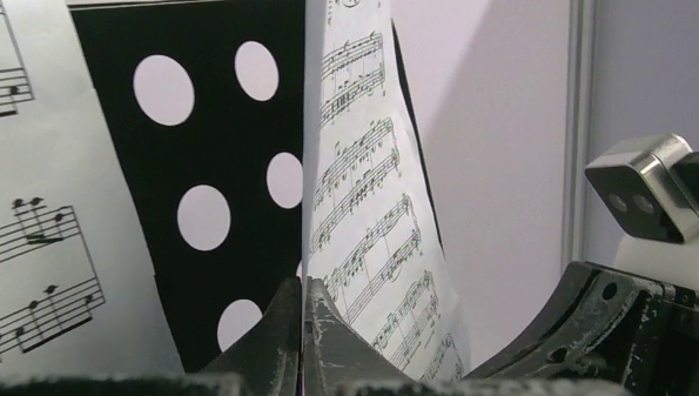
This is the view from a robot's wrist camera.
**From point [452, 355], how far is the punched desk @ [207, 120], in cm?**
16.8 cm

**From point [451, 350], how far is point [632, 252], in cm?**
9.5 cm

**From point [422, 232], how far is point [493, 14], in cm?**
57.1 cm

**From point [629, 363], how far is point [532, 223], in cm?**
68.6 cm

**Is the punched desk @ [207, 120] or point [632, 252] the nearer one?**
the punched desk @ [207, 120]

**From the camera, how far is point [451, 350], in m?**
0.251 m

